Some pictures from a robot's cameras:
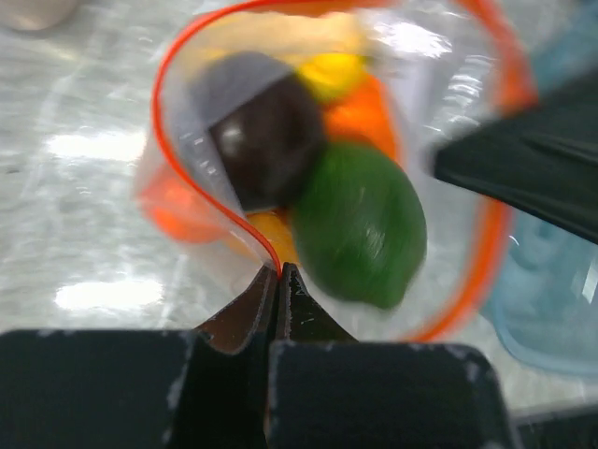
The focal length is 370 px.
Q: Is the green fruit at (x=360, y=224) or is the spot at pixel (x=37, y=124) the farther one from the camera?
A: spot at pixel (x=37, y=124)
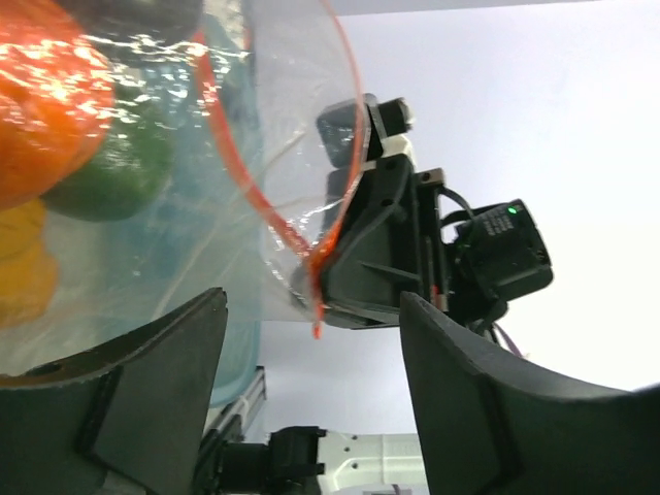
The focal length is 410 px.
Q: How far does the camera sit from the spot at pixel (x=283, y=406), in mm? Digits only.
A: 846
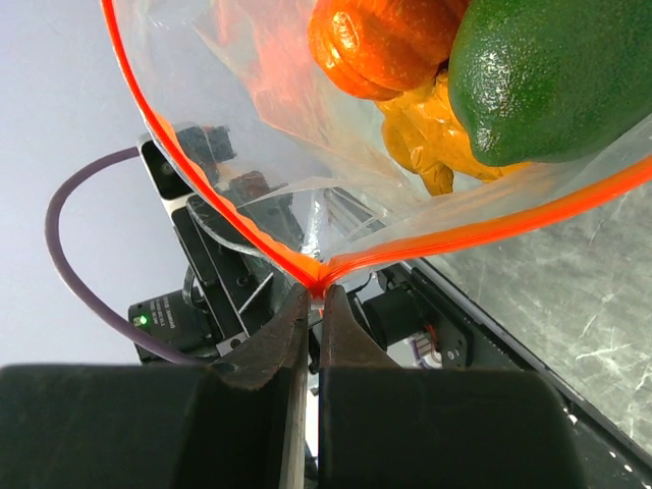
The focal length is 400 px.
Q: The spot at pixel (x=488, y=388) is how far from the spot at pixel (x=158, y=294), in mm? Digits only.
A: 715
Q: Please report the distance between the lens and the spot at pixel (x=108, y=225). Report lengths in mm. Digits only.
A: 594
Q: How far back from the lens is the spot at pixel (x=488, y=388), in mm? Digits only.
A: 32
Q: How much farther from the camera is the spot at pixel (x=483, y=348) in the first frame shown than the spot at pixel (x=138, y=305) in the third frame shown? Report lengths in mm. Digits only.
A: 128
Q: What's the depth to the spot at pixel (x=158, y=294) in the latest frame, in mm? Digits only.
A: 673
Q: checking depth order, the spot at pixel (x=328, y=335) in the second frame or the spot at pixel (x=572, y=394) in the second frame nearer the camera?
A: spot at pixel (x=572, y=394) in the second frame
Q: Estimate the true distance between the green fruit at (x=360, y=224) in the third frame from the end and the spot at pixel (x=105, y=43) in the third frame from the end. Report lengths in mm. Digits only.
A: 269
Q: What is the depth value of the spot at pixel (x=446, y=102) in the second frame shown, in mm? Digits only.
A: 790
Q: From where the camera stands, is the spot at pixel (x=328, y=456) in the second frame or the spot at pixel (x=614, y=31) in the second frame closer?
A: spot at pixel (x=328, y=456) in the second frame
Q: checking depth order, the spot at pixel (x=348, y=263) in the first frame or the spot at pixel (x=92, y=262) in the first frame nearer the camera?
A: spot at pixel (x=348, y=263) in the first frame
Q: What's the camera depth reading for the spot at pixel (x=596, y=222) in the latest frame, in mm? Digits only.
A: 238
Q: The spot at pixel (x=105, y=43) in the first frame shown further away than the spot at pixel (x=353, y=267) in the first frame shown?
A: Yes
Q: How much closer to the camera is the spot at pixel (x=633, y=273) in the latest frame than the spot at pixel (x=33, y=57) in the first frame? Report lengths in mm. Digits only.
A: 52
